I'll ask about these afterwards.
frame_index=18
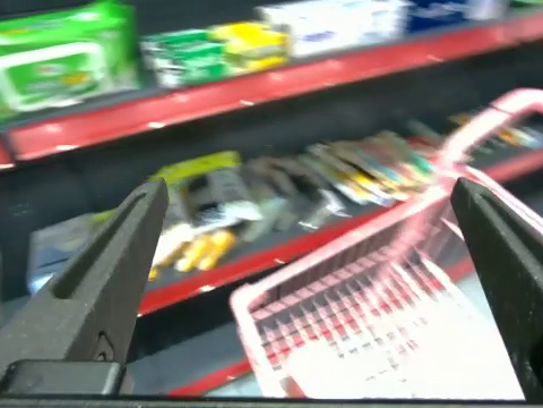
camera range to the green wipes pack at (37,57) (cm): 45.0
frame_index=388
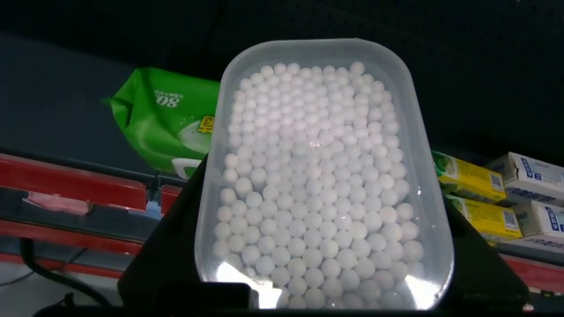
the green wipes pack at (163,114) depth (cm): 21.3
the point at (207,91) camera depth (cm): 23.1
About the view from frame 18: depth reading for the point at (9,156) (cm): 50.1
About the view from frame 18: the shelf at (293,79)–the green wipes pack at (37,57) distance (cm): 35.2
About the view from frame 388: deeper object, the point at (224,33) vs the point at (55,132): point at (224,33)
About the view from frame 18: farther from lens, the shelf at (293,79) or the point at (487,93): point at (487,93)
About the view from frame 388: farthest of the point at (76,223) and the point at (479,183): point at (76,223)
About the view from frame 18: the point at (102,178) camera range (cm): 95.7
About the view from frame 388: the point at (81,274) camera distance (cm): 104.6
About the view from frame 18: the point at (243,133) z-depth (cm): 101.1
